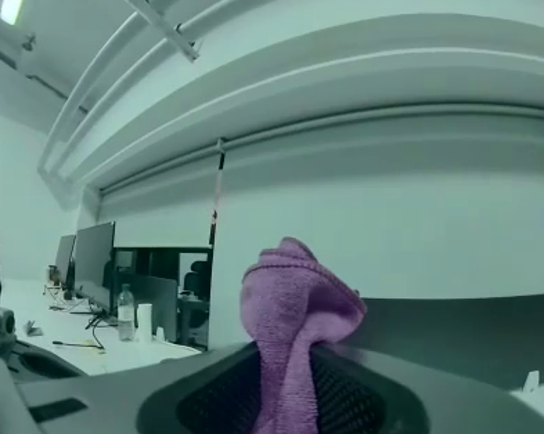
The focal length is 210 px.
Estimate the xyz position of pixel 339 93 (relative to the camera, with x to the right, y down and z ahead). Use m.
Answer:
(0.272, -0.522, 0.787)

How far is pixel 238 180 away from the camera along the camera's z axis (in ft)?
3.524

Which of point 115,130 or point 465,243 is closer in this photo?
point 465,243

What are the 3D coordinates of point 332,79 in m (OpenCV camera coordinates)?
(0.227, -0.544, 0.729)

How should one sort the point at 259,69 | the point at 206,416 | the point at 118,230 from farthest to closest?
the point at 118,230
the point at 259,69
the point at 206,416

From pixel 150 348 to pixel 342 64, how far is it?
51.23 inches

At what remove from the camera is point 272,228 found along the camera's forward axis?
0.913 m

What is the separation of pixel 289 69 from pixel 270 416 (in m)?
1.154

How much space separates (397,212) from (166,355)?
95.7cm

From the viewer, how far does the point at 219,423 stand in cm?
5.9

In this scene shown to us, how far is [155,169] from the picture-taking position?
1.448 meters

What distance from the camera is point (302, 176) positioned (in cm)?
91.2

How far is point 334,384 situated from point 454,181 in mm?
873

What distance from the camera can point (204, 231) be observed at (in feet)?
3.602

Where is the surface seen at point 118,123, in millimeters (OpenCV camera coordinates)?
(-1170, -725, 1372)

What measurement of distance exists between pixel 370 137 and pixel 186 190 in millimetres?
1053

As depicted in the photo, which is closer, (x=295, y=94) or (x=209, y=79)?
(x=295, y=94)

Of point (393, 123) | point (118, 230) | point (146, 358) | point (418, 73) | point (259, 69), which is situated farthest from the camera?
point (118, 230)

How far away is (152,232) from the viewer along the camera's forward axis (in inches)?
52.04

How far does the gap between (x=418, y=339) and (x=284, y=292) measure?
1.547 ft

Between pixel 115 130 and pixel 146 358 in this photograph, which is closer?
pixel 146 358

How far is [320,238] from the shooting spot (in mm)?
802

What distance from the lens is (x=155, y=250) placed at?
4.196 feet
